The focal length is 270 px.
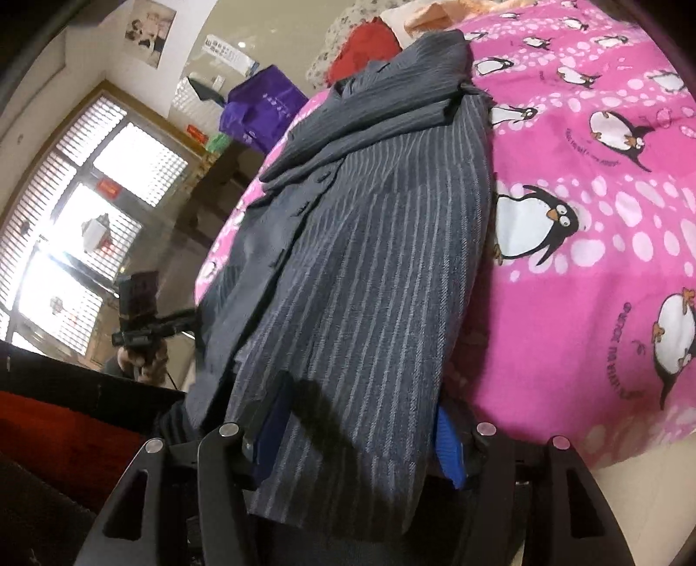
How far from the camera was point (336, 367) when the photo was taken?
0.371ft

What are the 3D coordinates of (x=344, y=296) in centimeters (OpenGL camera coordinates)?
(-0.3, 0.5, -12.7)

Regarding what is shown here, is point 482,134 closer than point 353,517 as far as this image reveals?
No

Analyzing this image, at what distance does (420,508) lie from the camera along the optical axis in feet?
0.289

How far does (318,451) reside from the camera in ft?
0.317

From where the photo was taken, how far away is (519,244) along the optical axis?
0.111m

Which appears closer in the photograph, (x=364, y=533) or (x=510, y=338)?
(x=364, y=533)

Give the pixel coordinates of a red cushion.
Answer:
(365, 44)

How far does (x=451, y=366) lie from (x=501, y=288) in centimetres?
4.4

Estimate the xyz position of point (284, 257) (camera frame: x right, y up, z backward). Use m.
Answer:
(-0.057, 0.045, -0.230)

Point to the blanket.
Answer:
[609,243]

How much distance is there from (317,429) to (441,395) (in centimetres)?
5.1

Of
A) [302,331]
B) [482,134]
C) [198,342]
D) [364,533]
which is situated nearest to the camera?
[364,533]

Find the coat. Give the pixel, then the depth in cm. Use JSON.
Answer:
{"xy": [360, 261], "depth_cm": 13.3}

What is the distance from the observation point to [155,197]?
198.9 centimetres

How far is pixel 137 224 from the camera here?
1.884 metres

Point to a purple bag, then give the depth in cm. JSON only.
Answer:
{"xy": [260, 109], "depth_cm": 73.8}

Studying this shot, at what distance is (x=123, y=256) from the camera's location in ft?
5.988

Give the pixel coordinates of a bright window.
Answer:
[73, 227]

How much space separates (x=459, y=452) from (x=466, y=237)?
0.301 ft

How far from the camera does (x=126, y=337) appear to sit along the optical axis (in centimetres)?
27.2

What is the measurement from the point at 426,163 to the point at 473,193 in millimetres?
62
